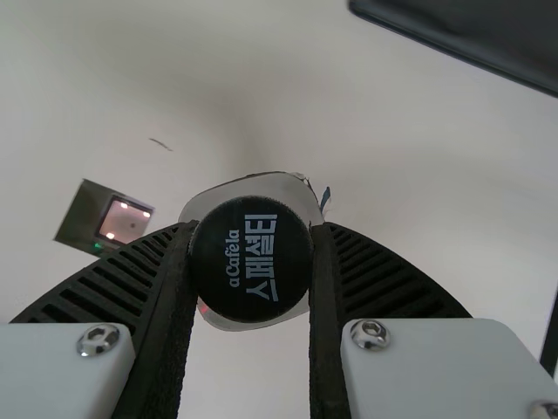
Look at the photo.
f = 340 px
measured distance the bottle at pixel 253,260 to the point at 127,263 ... 0.035 metres
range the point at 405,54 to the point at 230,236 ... 0.321 metres
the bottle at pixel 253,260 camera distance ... 0.100 metres
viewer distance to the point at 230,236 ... 0.100 metres
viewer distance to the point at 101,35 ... 0.319 metres
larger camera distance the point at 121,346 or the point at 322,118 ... the point at 322,118
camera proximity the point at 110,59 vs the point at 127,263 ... the point at 127,263
